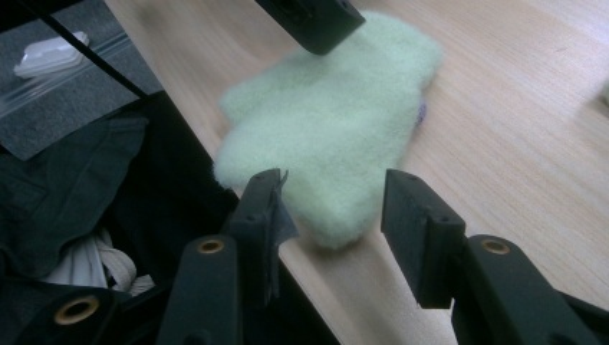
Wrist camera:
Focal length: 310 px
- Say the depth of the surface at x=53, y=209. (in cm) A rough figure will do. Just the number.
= 23
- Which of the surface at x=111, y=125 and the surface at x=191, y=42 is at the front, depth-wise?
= surface at x=191, y=42
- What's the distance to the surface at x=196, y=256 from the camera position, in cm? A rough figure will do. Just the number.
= 6
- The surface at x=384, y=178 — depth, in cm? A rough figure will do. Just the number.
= 10
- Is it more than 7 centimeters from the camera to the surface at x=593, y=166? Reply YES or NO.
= YES
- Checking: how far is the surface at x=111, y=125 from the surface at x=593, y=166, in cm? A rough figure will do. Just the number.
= 32
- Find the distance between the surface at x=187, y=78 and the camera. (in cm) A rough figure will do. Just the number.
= 17
